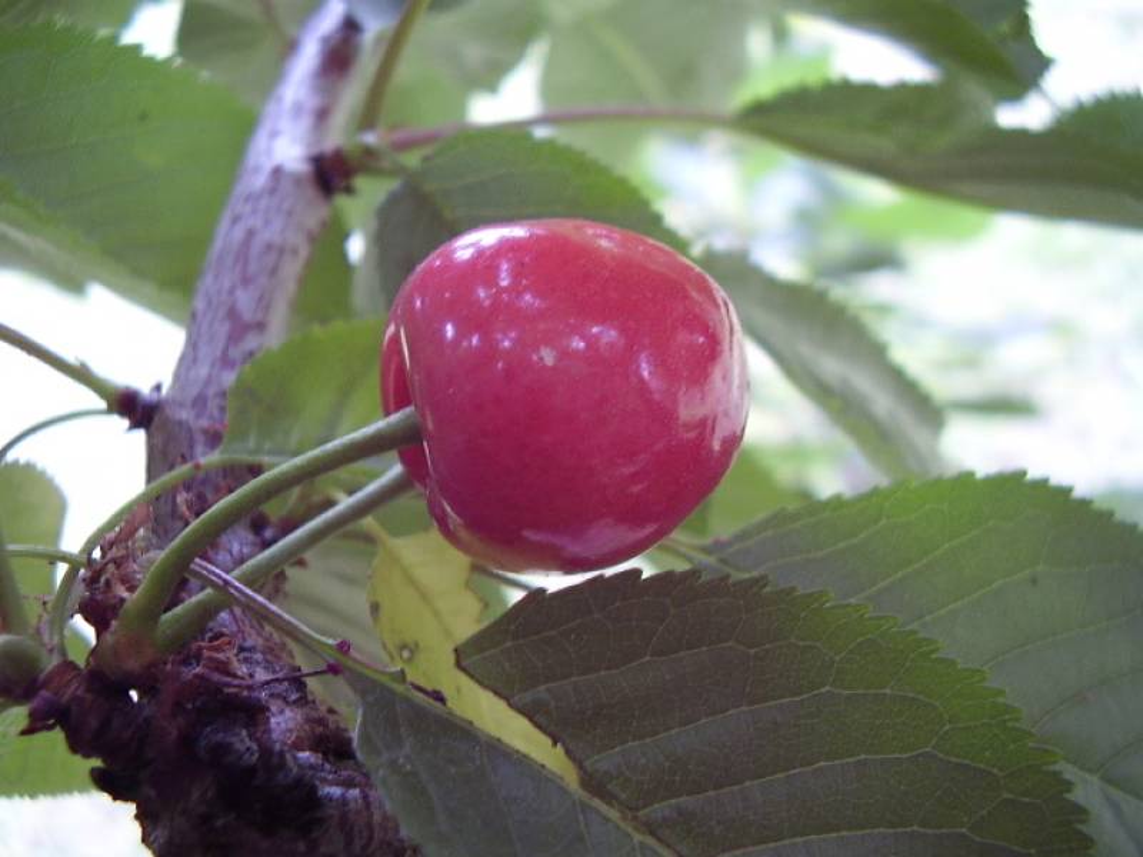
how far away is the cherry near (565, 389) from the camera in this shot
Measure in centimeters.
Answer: about 11.5 centimetres
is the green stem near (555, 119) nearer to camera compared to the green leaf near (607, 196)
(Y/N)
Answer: N
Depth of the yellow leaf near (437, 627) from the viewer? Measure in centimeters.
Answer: about 13.4 centimetres
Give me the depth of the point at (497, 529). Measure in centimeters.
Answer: about 11.9 centimetres
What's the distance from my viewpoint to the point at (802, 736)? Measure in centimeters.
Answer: about 12.0 centimetres
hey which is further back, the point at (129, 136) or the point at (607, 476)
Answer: the point at (129, 136)
